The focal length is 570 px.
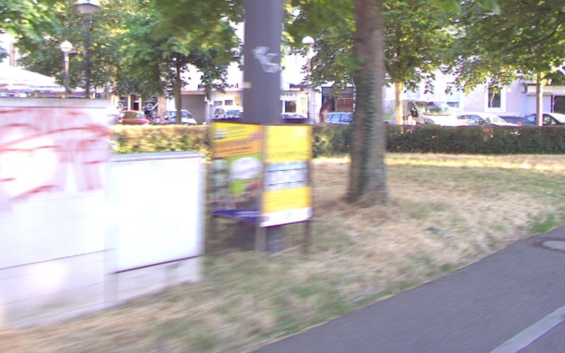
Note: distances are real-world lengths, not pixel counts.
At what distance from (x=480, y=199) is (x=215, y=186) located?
481 centimetres

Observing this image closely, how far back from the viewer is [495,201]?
881 centimetres

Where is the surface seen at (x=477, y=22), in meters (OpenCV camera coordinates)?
(4.50, -3.47, 13.53)

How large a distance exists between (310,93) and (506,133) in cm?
620

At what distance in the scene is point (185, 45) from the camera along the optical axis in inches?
390

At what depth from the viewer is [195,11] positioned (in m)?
8.77

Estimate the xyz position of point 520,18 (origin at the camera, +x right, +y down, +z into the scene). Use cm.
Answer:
(571, -369, 1415)

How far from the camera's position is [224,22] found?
79.0 ft

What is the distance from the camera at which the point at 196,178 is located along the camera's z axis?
441 centimetres

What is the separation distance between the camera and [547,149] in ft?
59.2

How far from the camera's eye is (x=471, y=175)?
11.0m

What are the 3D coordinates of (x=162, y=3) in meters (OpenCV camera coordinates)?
(-1.90, -2.62, 8.68)

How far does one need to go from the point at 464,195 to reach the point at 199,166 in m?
5.70

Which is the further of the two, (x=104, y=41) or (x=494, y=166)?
(x=104, y=41)

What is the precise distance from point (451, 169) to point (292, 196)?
4833 millimetres

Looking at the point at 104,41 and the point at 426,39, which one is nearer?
the point at 426,39

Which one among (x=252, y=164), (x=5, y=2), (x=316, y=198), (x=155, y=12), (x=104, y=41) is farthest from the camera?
(x=104, y=41)

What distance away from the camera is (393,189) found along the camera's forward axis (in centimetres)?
883

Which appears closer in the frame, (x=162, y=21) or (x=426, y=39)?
(x=162, y=21)

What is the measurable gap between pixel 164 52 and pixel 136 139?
10.2 m

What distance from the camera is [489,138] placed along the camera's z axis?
705 inches

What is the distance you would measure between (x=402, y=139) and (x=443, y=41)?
668cm

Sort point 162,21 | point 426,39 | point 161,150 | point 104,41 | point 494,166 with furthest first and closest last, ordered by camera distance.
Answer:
point 104,41, point 426,39, point 494,166, point 162,21, point 161,150
